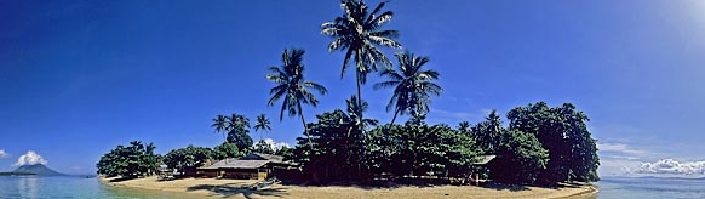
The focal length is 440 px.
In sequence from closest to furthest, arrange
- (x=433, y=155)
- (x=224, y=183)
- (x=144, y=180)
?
(x=433, y=155) → (x=224, y=183) → (x=144, y=180)

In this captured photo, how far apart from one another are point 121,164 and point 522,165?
1836 inches

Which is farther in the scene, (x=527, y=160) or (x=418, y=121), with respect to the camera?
(x=418, y=121)

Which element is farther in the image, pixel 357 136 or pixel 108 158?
pixel 108 158

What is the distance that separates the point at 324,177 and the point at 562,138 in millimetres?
22966

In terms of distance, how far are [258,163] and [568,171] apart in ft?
96.6

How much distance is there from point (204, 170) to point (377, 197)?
2777cm

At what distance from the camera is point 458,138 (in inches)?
1361

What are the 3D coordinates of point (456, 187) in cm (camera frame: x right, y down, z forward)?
(720, 608, 3002)

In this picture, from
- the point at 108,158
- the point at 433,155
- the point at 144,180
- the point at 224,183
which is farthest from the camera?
the point at 108,158

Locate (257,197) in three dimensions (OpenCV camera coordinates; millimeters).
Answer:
(-5874, 6083, 27527)

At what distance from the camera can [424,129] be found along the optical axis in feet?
110

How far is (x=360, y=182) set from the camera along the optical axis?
105 ft

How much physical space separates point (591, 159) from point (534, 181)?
690 cm

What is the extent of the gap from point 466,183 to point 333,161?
10309mm

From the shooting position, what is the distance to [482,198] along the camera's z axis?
88.4ft

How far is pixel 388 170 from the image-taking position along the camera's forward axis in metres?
33.7

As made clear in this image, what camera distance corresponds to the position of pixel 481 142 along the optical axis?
5759 centimetres

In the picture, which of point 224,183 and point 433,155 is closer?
point 433,155

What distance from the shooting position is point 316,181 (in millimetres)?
33323

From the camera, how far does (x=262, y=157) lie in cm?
4645

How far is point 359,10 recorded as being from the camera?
1254 inches

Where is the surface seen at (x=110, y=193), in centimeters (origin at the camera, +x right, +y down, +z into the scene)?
(-1917, 750, 3568)
